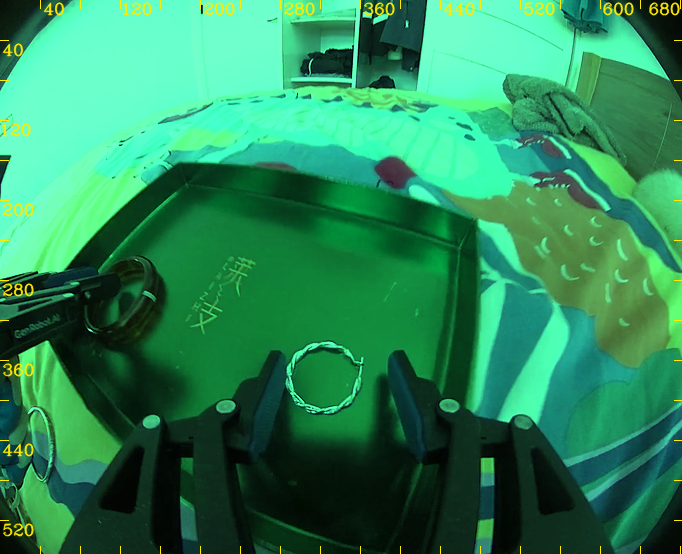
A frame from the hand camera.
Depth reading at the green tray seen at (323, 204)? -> 20.9 centimeters
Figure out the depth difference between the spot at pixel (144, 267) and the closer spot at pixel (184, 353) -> 2.1 centimeters
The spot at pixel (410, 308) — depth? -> 15.9 centimeters
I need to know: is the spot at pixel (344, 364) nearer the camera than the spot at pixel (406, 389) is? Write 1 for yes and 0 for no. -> 0
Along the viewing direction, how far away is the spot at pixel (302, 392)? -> 12.4 centimeters
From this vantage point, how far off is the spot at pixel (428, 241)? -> 19.3 centimeters
